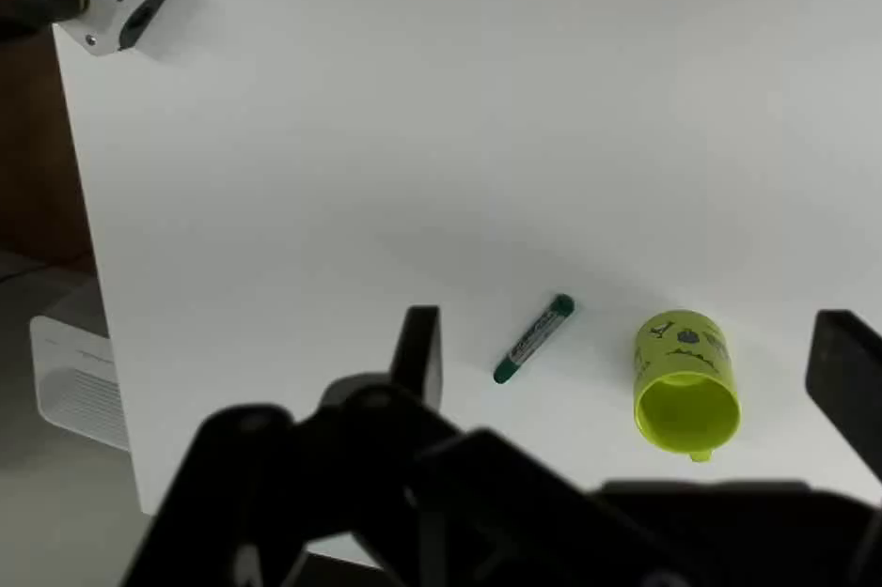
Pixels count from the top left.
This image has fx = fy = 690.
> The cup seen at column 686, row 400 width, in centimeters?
7.9 centimeters
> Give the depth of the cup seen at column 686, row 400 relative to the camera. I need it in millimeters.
639 millimeters
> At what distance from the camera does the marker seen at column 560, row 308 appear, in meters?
0.630 meters
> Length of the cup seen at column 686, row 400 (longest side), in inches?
4.8 inches
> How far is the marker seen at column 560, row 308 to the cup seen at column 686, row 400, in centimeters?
14.6 centimeters
